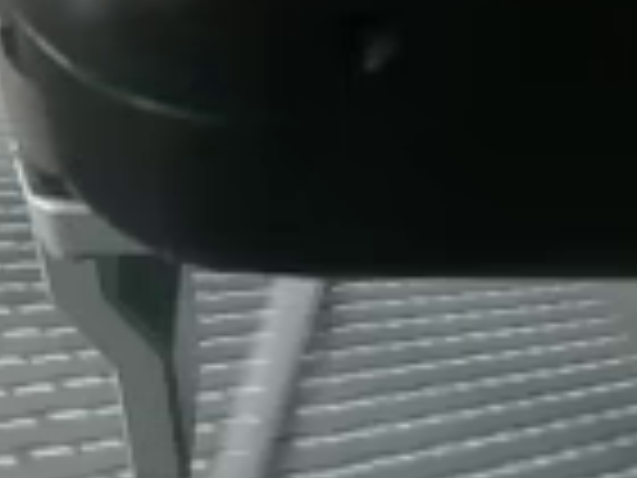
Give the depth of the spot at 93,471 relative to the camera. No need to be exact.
30 centimeters

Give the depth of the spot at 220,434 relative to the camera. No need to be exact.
33 centimeters

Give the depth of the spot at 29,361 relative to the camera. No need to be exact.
35 centimeters

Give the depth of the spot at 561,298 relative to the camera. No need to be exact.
53 centimeters

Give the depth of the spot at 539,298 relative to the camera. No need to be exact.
52 centimeters

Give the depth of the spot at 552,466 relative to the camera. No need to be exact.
37 centimeters

